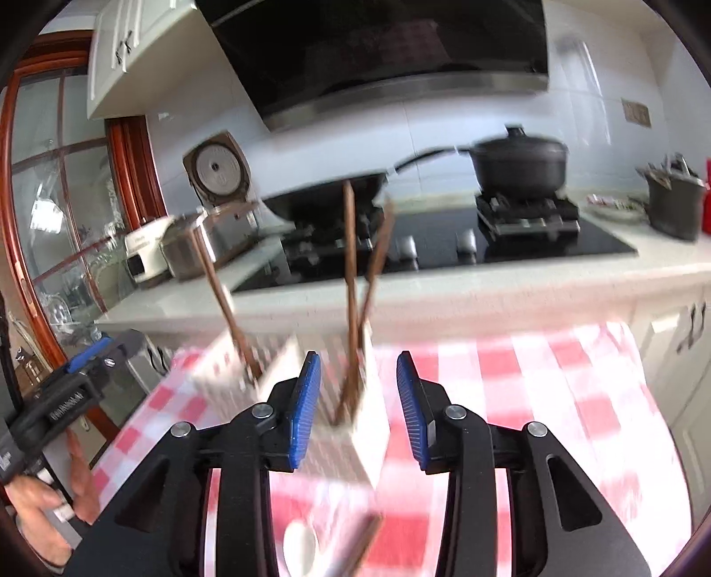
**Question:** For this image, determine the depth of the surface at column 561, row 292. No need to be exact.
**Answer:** 293 mm, roughly.

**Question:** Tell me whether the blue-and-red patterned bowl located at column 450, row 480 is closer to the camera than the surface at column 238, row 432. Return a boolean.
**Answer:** This image doesn't seem to have a blue-and-red patterned bowl in it.

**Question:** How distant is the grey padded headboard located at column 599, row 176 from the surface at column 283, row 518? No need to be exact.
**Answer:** The camera can't see the grey padded headboard from here.

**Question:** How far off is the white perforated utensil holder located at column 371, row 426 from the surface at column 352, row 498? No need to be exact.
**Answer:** Approximately 87 mm.

